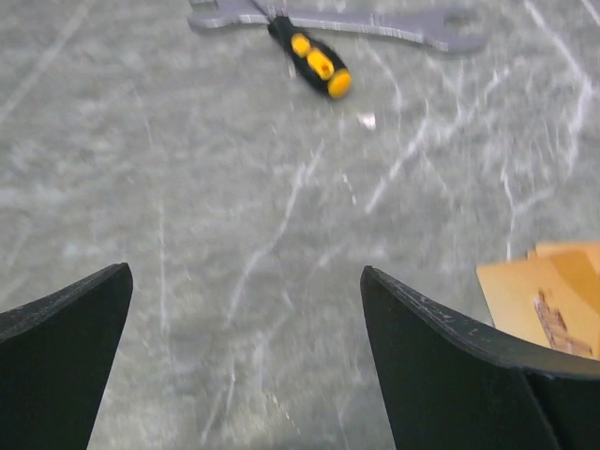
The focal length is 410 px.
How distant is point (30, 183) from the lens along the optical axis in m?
0.252

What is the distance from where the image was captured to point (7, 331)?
0.256ft

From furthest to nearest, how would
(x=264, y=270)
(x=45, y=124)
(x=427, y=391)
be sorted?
(x=45, y=124) > (x=264, y=270) > (x=427, y=391)

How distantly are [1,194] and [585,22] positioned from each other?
0.430 metres

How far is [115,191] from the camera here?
0.249 meters

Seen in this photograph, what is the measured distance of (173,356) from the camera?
0.667 ft

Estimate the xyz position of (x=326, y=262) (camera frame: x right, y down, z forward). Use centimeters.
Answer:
(1.4, 2.1, 22.8)

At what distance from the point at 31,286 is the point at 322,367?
0.563 feet

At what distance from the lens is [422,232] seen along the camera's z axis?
9.33 inches

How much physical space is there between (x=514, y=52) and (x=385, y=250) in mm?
186

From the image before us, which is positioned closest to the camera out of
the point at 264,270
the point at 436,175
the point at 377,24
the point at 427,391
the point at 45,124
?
the point at 427,391

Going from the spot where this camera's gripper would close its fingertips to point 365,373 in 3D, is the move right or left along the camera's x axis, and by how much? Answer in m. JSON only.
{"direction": "right", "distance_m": 0.052}

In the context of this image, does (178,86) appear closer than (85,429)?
No

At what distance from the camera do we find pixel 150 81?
0.294m

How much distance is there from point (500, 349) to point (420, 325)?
0.020 meters

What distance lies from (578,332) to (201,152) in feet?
0.754

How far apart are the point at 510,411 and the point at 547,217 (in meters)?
0.210

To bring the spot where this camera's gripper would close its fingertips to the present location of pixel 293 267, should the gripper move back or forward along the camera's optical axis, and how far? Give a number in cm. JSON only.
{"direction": "forward", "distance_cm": 7.9}

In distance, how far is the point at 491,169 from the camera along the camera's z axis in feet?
0.842

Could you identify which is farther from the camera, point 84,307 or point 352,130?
point 352,130

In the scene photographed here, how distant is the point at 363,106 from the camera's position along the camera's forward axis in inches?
11.04

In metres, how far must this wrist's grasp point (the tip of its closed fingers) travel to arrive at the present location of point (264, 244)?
0.086

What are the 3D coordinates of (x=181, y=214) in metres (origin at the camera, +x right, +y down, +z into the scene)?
(-0.073, -0.007, 0.242)

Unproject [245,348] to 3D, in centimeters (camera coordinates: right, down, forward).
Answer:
(-2.9, 6.4, 20.6)

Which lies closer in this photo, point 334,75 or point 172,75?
point 334,75

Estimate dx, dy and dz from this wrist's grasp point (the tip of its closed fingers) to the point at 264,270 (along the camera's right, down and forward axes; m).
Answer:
(0.001, 0.007, 0.078)

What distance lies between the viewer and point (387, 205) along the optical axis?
0.245 metres
